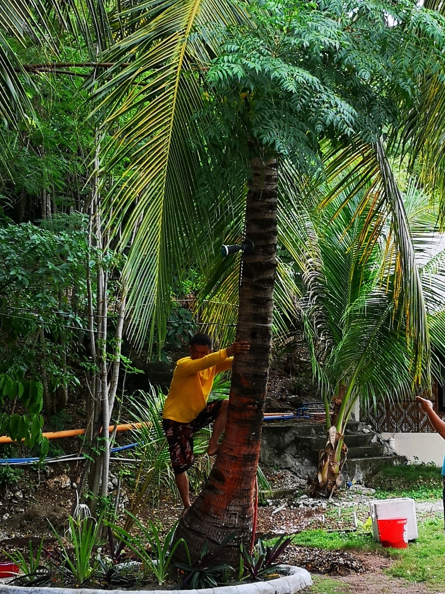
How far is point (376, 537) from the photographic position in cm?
886

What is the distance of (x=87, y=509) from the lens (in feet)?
31.3

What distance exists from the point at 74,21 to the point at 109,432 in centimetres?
557

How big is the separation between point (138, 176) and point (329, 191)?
4.07 m

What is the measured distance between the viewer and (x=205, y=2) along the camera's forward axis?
5796mm

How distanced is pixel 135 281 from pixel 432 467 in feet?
35.8

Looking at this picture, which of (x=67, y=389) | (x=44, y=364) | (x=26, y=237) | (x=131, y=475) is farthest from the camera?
(x=67, y=389)

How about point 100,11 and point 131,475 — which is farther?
point 131,475

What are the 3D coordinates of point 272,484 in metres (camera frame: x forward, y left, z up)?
(13.72, -0.80, -3.01)

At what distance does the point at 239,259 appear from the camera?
7910 millimetres

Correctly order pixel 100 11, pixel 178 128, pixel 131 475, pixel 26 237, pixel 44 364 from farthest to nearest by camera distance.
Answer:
pixel 131 475 → pixel 44 364 → pixel 26 237 → pixel 100 11 → pixel 178 128

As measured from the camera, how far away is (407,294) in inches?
279

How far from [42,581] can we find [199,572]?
1268 millimetres

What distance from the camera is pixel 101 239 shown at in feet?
33.1

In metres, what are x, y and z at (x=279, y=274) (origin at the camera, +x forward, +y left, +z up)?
(8.66, -0.58, 0.23)

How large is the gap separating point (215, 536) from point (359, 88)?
3.62 m

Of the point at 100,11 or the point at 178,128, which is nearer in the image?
the point at 178,128

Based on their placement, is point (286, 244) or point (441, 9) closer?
point (441, 9)

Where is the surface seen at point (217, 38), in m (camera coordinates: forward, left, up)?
(5.54, 0.03, 1.70)

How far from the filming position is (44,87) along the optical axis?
861cm

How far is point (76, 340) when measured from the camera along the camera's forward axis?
12.2m

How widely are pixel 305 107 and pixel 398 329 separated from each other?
230 inches

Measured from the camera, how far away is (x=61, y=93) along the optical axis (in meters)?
8.77
